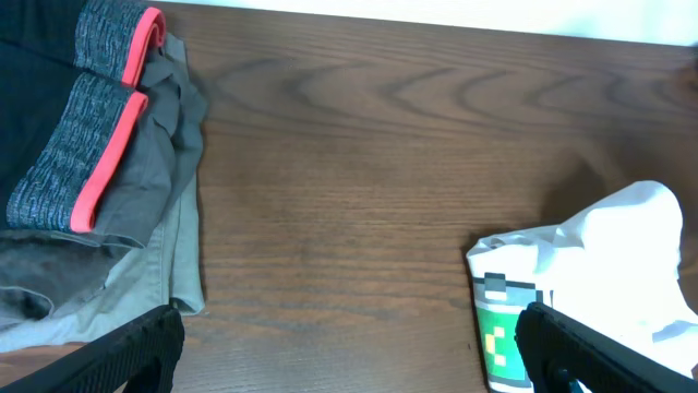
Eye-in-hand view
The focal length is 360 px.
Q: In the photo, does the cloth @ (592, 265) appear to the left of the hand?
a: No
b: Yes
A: a
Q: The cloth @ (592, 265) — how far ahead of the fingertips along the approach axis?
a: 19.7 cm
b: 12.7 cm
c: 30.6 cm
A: a
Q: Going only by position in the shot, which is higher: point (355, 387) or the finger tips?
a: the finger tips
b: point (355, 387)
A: a
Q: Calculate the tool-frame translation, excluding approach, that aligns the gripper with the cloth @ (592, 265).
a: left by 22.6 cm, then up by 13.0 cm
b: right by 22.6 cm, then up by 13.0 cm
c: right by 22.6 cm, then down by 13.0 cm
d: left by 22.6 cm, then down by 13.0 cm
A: c
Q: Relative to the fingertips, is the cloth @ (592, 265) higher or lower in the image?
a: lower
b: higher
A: b
